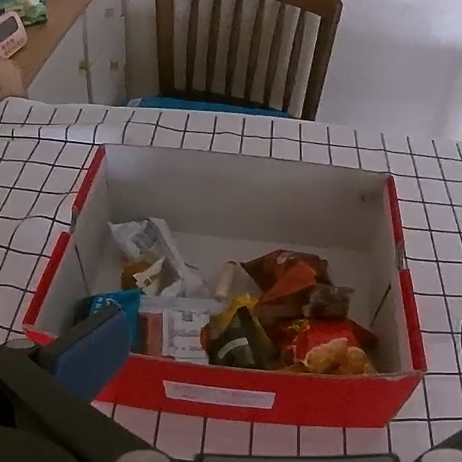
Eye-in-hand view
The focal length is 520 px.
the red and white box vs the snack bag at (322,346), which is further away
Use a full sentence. Of the two, the red and white box and the snack bag at (322,346), the farther is the red and white box.
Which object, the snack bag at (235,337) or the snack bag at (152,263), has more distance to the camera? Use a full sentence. Ranking the snack bag at (235,337) and the snack bag at (152,263) by depth, the farther comes out as the snack bag at (152,263).
